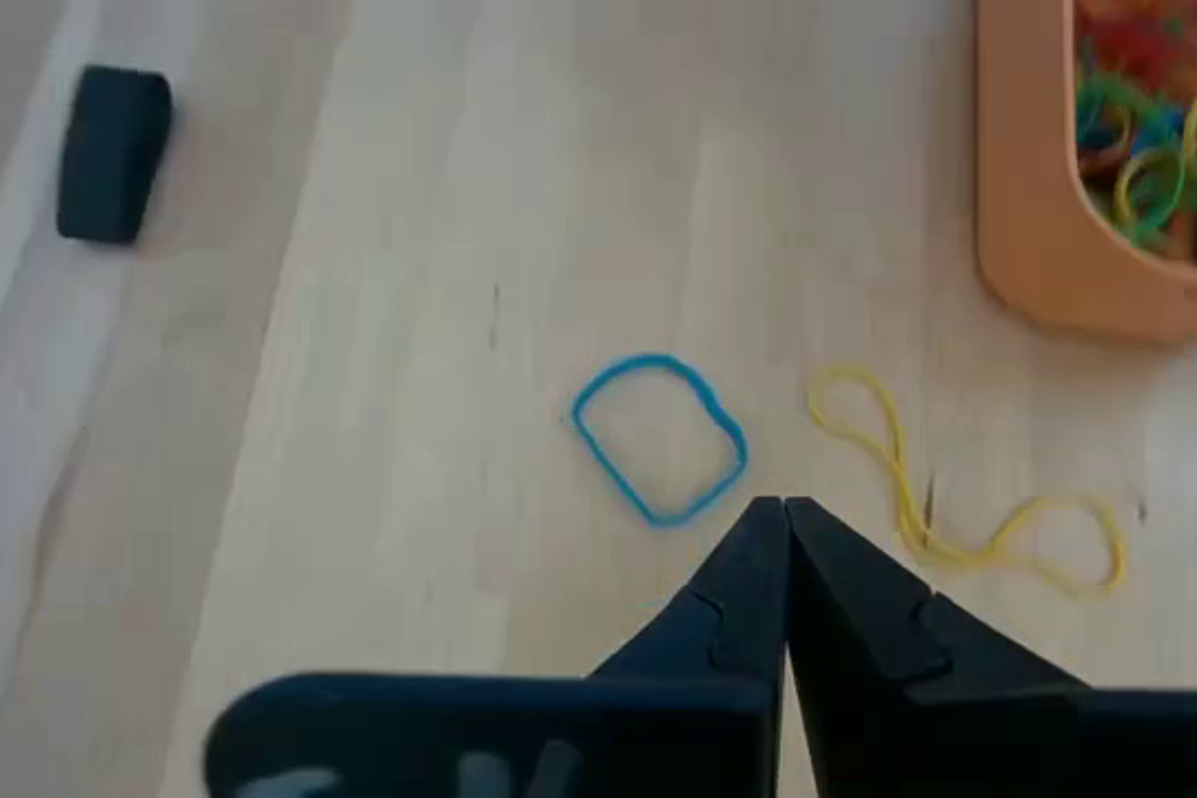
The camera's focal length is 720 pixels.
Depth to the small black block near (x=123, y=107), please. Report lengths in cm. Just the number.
23.2
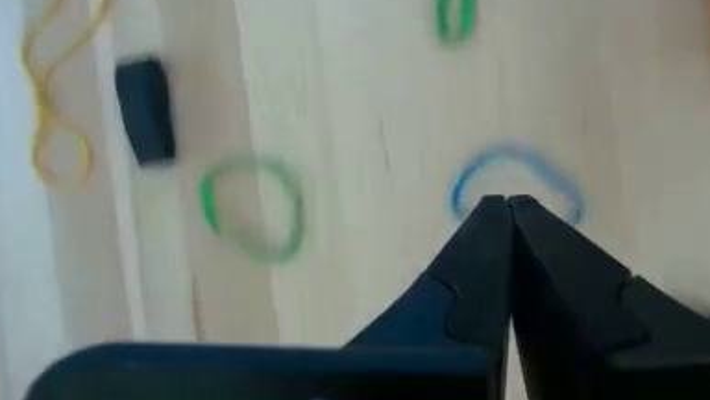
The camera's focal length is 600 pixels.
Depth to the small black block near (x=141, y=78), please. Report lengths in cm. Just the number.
31.7
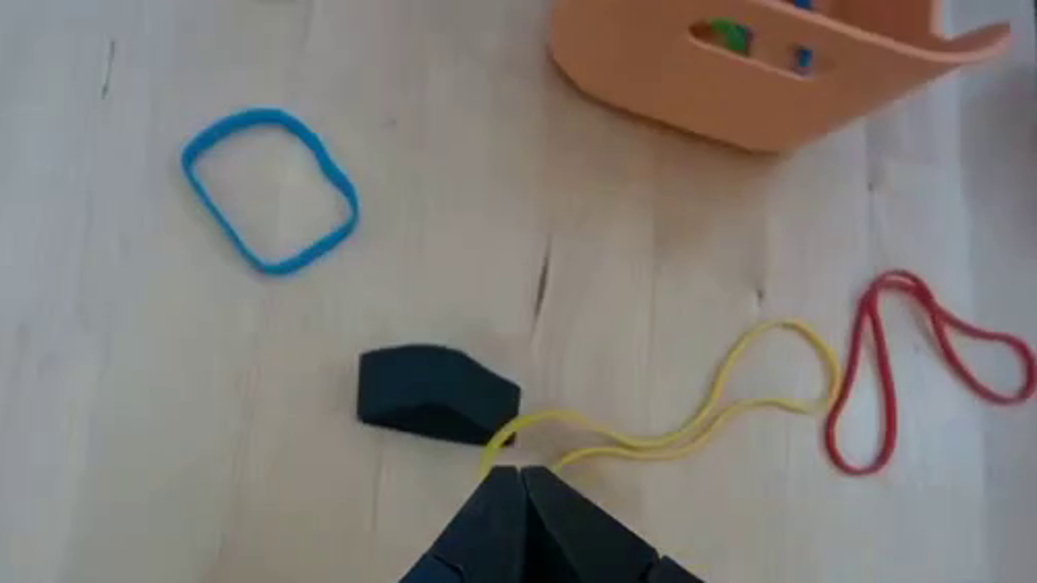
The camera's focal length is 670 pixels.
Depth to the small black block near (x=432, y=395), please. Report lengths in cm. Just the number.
21.0
